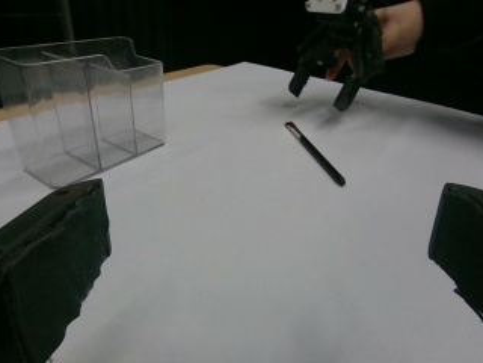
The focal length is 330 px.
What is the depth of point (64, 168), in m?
0.271
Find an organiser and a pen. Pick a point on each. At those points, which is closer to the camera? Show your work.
Organiser: pixel (79, 86), depth: about 25.4 cm
Pen: pixel (332, 171), depth: about 32.3 cm
Depths: 25.4 < 32.3
Closer: organiser
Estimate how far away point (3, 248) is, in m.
0.059
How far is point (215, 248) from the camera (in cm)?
22.6
